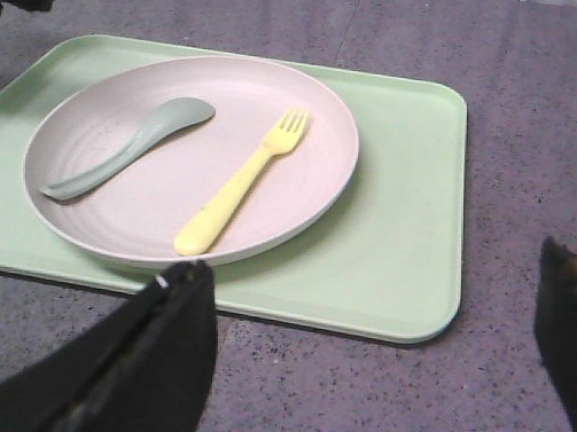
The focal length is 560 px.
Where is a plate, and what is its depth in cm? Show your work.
Position in the image: (129, 220)
Endpoints: (23, 171), (358, 151)
Size in the image = √((358 − 23)² + (171 − 151)²) = 336 px
Real size ≈ 21.8 cm
Distance from the camera = focal length × real size ÷ size in the image = 560 × 21.8 ÷ 336 = 36.3 cm
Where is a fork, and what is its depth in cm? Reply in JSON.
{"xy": [197, 236], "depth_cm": 35.9}
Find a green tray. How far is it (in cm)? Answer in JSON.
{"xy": [373, 272], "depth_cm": 35.6}
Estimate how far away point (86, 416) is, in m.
0.07
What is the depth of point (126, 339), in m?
0.08
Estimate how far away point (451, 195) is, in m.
0.41
